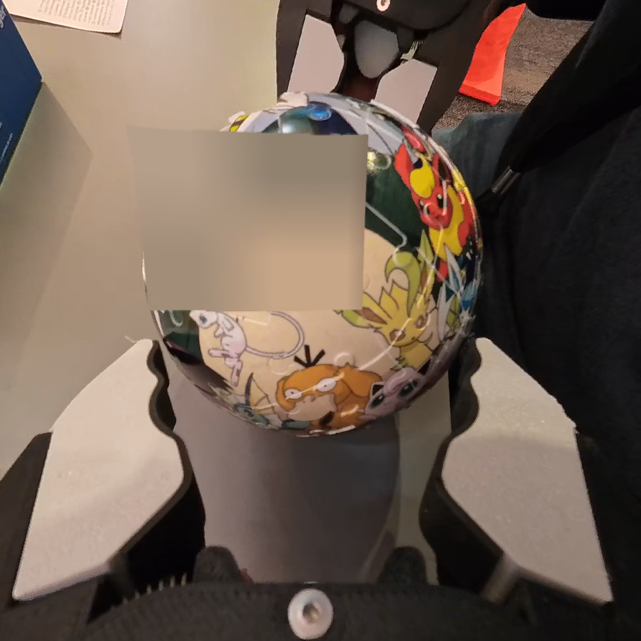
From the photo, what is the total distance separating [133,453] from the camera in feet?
0.24

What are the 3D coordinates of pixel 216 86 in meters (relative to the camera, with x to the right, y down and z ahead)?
(-0.077, -0.166, 0.285)

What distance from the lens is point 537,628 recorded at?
1.83 inches

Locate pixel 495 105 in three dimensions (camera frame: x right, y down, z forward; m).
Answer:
(0.636, -0.766, 1.454)

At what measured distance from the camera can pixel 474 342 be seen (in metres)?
0.12

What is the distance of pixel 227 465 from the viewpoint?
0.18m

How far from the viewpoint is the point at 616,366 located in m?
0.17

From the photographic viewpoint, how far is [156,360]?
0.356ft

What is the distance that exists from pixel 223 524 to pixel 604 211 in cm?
23.1

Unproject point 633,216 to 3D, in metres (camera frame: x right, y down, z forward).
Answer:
(0.130, -0.041, 0.161)

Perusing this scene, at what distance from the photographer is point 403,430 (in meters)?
0.21

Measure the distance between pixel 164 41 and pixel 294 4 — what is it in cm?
15.0

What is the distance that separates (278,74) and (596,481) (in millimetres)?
221

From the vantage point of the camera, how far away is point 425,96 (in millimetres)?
198

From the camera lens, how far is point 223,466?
184 millimetres

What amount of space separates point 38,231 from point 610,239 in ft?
0.97
